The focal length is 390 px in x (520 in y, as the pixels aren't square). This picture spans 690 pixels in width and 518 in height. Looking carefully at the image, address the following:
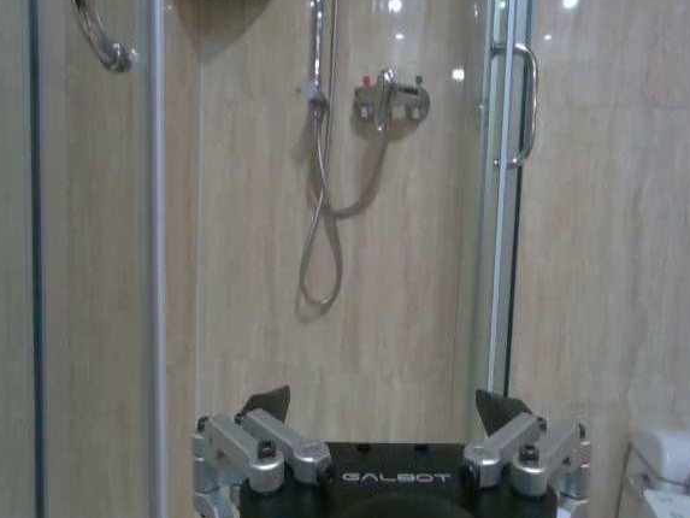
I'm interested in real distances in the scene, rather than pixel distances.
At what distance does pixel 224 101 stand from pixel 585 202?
104.8 centimetres

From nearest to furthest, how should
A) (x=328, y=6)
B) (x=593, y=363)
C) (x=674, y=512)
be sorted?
(x=674, y=512), (x=593, y=363), (x=328, y=6)

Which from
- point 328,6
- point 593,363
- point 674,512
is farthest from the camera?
point 328,6

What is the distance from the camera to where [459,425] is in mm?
1051

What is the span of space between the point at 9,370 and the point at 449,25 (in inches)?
44.73

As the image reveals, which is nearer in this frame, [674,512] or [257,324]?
[674,512]

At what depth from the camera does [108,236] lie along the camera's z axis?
0.903 metres

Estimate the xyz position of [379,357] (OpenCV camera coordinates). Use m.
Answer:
(0.103, 0.211, 1.129)

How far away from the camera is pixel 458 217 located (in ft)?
3.559

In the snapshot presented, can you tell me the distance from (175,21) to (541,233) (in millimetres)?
1053

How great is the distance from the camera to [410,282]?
110.9 centimetres

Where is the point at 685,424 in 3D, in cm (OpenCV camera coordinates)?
(89.8, 32.7, 98.3)

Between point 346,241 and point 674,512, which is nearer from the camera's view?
point 674,512

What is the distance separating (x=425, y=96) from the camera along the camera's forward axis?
1.080 m

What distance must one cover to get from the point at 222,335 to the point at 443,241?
0.696m

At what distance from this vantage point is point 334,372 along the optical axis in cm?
115.7

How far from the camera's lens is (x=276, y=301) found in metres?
1.186

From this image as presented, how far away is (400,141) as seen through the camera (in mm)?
1110

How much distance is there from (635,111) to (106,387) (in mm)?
1402

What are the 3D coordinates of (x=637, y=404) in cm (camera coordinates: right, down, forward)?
(78.2, 29.1, 100.4)

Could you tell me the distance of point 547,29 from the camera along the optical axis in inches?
40.68

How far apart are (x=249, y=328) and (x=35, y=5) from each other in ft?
3.011

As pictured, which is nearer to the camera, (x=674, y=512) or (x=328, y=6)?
(x=674, y=512)
